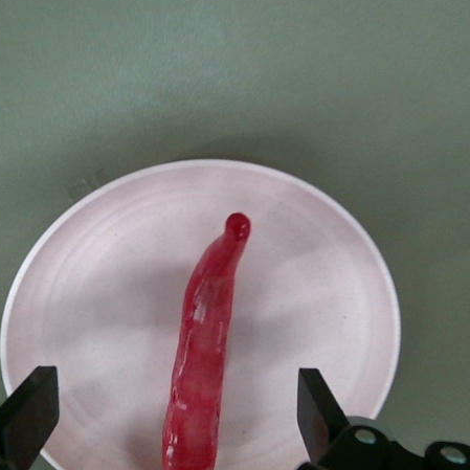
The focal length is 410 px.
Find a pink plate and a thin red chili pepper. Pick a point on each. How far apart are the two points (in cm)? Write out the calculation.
Pink plate: pixel (93, 308), depth ≈ 21.0 cm
Thin red chili pepper: pixel (194, 409), depth ≈ 20.7 cm
Offset across the image ≈ 7.3 cm
Depth offset = 21.0 - 20.7 = 0.3 cm
Straight-line distance = √(offset across the image² + depth offset²) = √(7.3² + 0.3²) = 7.3 cm
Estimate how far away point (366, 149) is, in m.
0.206
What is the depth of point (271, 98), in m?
0.197
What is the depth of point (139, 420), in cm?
22.8
